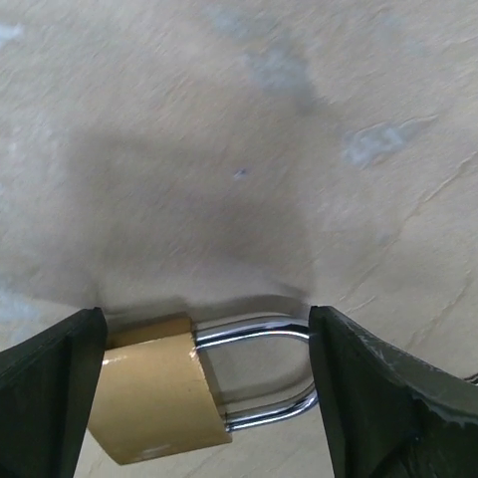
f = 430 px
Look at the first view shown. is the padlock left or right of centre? left
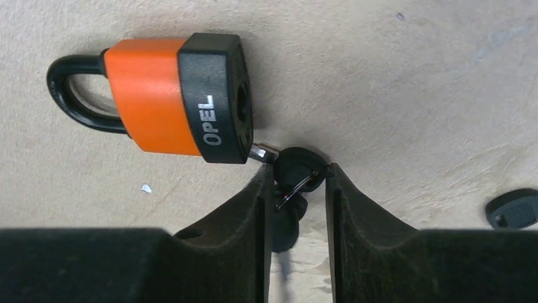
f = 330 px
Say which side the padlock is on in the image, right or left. left
